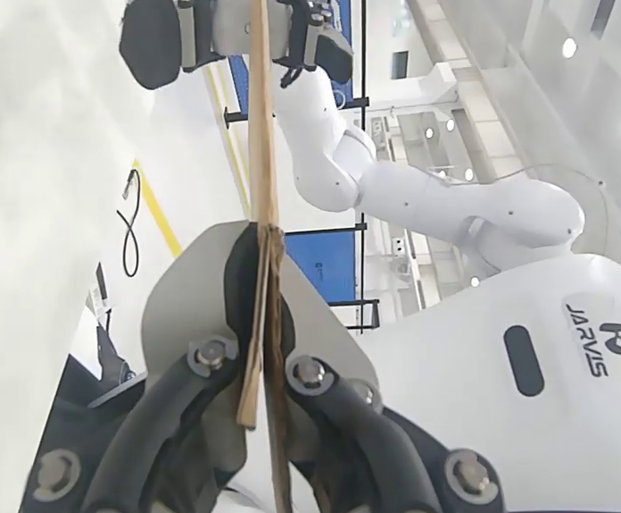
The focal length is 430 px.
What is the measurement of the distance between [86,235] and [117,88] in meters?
0.224

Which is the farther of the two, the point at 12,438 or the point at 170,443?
the point at 12,438

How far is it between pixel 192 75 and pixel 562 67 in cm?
425.7

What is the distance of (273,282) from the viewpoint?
0.112m

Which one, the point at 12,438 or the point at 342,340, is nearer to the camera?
the point at 342,340

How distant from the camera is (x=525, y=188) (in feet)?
1.898

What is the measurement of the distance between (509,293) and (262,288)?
41.8 centimetres

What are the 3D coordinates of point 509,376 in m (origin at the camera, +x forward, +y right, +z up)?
(0.408, 0.184, -0.111)

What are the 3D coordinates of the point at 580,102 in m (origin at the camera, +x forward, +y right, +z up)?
(4.769, 2.896, 1.652)

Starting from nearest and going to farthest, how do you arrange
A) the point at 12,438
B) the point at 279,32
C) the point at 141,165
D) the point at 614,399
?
the point at 279,32, the point at 12,438, the point at 614,399, the point at 141,165

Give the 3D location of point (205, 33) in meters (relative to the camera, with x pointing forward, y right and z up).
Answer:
(0.284, -0.071, 0.152)

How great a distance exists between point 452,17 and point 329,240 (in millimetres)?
3959

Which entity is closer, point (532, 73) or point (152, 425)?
point (152, 425)

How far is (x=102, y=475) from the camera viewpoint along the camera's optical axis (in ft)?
0.212

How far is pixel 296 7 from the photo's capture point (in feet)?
0.932

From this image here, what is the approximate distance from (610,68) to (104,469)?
18.224 feet

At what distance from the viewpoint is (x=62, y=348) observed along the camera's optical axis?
402 mm

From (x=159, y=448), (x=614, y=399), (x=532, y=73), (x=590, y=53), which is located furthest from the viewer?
(x=532, y=73)

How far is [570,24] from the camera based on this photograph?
4.699 meters

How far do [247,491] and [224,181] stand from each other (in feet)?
10.353

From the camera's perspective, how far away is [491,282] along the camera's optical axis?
498mm

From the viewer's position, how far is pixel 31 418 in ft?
1.137

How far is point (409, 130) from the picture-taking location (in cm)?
618.7
